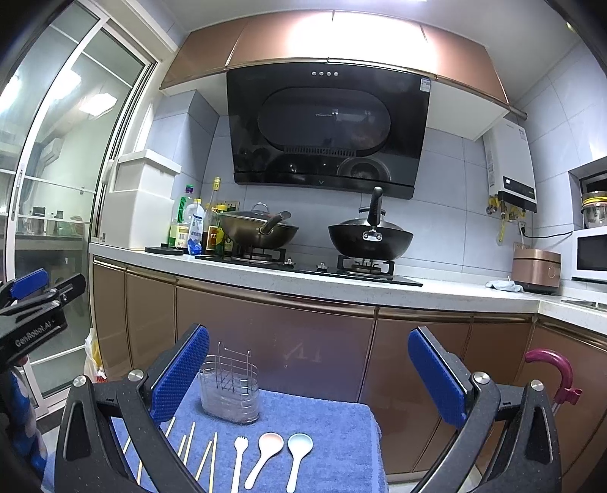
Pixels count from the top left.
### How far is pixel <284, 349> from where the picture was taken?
From the lens, pixel <284, 349> is about 58 centimeters away.

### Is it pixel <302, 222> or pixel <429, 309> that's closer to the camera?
Comparing pixel <302, 222> and pixel <429, 309>, the smaller distance from the camera belongs to pixel <429, 309>.

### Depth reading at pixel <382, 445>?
Pixel <382, 445> appears at a camera distance of 55 centimeters.

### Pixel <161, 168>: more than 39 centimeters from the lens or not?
yes

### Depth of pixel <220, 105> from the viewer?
The distance from the camera to pixel <220, 105> is 107 centimeters.

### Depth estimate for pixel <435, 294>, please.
Looking through the camera, pixel <435, 294> is about 52 centimeters away.

